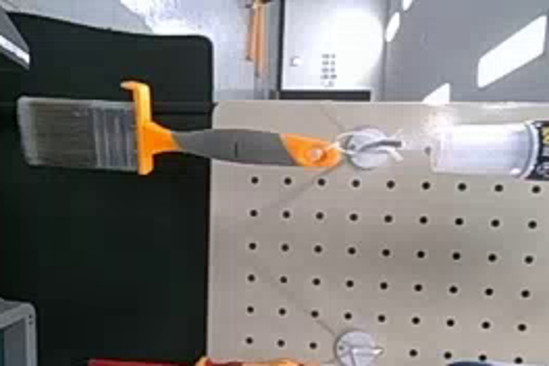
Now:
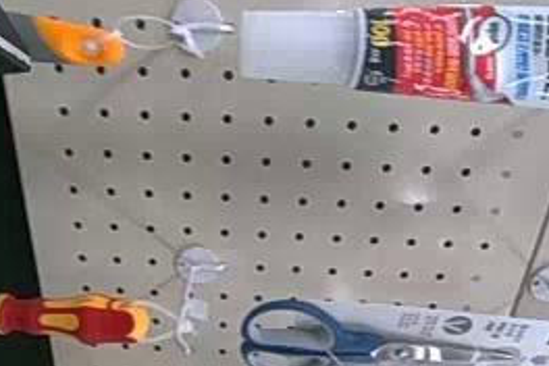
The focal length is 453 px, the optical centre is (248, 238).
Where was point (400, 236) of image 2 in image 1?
[547, 323]
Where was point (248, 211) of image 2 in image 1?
[404, 298]
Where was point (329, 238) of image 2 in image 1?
[479, 324]
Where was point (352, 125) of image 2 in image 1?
[495, 223]
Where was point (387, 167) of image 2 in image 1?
[530, 258]
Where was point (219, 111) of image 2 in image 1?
[382, 212]
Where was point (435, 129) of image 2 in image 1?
out of view
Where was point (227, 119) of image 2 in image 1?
[388, 219]
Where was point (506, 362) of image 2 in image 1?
out of view
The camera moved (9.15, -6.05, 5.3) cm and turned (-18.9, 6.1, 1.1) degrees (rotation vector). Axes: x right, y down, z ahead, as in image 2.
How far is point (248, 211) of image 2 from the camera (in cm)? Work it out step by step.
Match in image 1: (404, 298)
Lens distortion: small
With the camera's turn undone = (404, 298) rotated by (18.9, -6.1, -1.1) degrees = (353, 145)
Disparity in x = 353 - 248 = 105 px
Pixels from centre = 353 - 248 = 105 px
Depth = (focal length × move right - pixels from centre × move ahead) / disparity = (453 × 9.15 - 105 × 5.3) / 105 = (4144.95 - 556.5) / 105 = 3588.45 / 105 = 34.2 cm
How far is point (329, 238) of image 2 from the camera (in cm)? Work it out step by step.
Match in image 1: (479, 324)
Lens distortion: small
With the camera's turn undone = (479, 324) rotated by (18.9, -6.1, -1.1) degrees = (420, 169)
Disparity in x = 420 - 329 = 91 px
Pixels from centre = 420 - 248 = 172 px
Depth = (focal length × move right - pixels from centre × move ahead) / disparity = (453 × 9.15 - 172 × 5.3) / 91 = (4144.95 - 911.6) / 91 = 3233.35 / 91 = 35.5 cm
